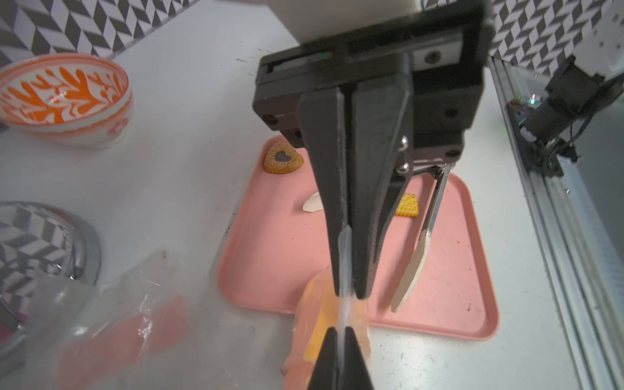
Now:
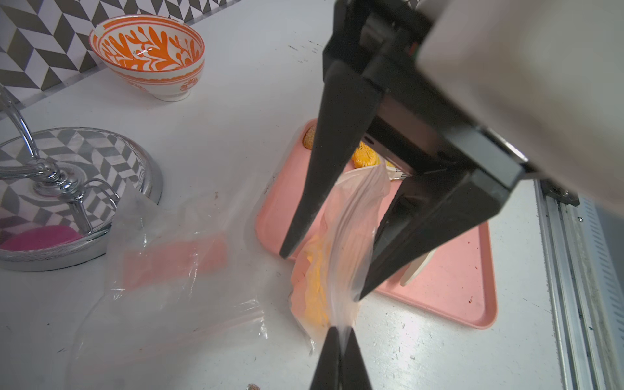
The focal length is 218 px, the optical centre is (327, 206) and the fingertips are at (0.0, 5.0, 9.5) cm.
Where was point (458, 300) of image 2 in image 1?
[456, 310]
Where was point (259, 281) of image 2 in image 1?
[230, 344]
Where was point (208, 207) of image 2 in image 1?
[155, 271]
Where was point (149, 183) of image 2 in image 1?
[81, 252]
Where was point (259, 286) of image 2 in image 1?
[231, 351]
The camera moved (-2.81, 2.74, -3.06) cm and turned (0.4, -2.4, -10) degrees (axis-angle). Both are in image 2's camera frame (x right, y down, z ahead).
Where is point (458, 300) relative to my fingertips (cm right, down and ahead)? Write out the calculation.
Match in image 1: (456, 310)
Lens distortion: small
Corrected for the turn = (456, 310) rotated by (-0.4, 2.4, 10) degrees = (448, 337)
Parallax in y = 337 - 300 = 37 px
Pixels from centre = 337 - 206 = 131 px
Depth = (focal length * move down - pixels from centre * move ahead) / parallax = (218 * 2.74 - 131 * (-3.06)) / 37 = (597.32 - (-400.86)) / 37 = 998.18 / 37 = 27.0 cm
Right of the camera: about 16.1 cm
Down from the camera: about 10.8 cm
From the fingertips = (right, down, depth) - fingertips = (16.1, 10.8, 27.0) - (0.0, 5.0, 9.5) = (16.1, 5.8, 17.5) cm
If I closed now, would that point be between the fingertips? no
